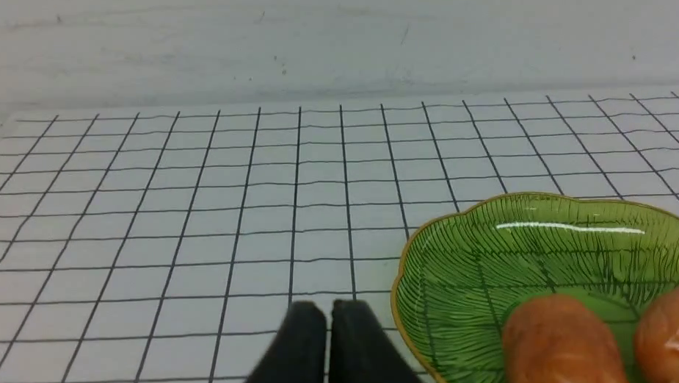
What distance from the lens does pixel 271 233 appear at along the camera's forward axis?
0.543 meters

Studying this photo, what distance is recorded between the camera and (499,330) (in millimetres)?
441

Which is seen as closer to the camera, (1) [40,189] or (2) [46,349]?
(2) [46,349]

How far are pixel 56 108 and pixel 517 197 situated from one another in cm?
53.6

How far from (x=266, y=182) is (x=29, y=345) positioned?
248 mm

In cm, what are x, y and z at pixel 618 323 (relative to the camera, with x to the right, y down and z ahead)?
(18.4, 8.7, 44.8)

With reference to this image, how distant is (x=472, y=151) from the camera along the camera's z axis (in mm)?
657

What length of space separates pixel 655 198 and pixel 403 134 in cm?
24.0

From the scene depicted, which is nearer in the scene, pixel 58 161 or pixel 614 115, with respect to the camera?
pixel 58 161

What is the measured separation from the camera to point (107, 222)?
0.559 m

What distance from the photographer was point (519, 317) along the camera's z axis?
38.4 cm

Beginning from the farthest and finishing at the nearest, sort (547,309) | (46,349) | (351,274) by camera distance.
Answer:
(351,274) > (46,349) > (547,309)

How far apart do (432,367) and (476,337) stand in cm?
7.4

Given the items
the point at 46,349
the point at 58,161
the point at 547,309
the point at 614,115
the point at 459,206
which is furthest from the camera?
the point at 614,115

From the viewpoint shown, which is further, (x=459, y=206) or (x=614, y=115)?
(x=614, y=115)

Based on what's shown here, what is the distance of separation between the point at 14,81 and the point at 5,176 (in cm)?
17.0

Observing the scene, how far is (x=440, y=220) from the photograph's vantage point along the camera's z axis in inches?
19.41

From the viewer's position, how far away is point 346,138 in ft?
2.250

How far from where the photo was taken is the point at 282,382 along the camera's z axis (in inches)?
3.40

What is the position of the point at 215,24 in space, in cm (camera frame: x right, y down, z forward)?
(-13.6, -18.3, 71.9)

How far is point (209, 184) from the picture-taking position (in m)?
0.609

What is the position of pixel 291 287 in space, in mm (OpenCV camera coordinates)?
(-35, 71, 486)

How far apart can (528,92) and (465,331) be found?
41.7cm
